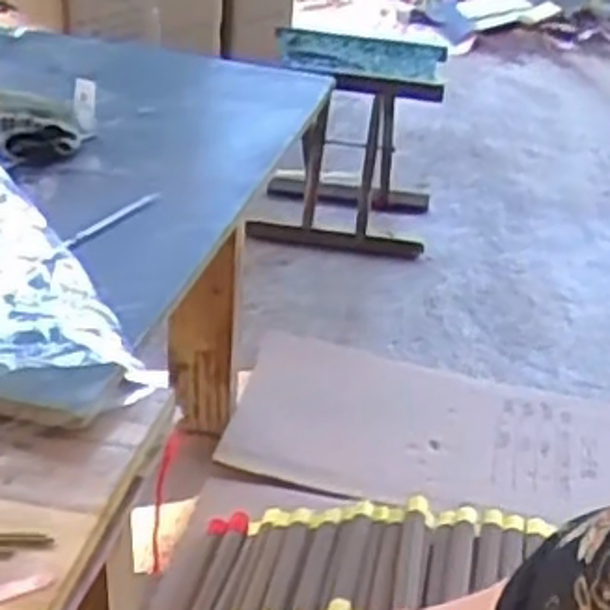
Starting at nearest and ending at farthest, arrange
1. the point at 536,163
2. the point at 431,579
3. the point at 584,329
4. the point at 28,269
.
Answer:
1. the point at 28,269
2. the point at 431,579
3. the point at 584,329
4. the point at 536,163

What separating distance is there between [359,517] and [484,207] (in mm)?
995

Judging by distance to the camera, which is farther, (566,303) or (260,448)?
(566,303)

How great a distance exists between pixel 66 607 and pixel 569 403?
0.981 meters

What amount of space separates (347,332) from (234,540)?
1.655 feet

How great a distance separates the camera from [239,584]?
105.4 centimetres

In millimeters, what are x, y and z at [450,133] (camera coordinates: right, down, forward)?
(314, -371, 2261)

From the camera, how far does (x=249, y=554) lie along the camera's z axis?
3.569 ft

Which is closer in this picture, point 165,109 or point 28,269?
point 28,269

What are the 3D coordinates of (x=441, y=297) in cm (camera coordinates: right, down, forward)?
(21.0, -1.2, 161.1)

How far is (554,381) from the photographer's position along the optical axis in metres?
1.470

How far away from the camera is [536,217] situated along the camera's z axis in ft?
6.307

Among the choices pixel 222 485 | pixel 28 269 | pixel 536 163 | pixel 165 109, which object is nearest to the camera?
pixel 28 269

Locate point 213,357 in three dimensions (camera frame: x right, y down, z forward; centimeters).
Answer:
(-11.0, 6.3, 126.5)

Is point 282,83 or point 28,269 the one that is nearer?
point 28,269

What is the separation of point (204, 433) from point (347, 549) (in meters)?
0.310

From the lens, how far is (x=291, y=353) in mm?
1422

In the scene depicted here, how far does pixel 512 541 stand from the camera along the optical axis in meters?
1.011

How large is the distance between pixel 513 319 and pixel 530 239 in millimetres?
266

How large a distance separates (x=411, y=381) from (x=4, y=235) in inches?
29.82

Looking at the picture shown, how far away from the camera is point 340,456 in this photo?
1264 mm

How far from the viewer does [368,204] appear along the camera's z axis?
1.824 metres

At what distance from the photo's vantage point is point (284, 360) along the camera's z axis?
1.405 m
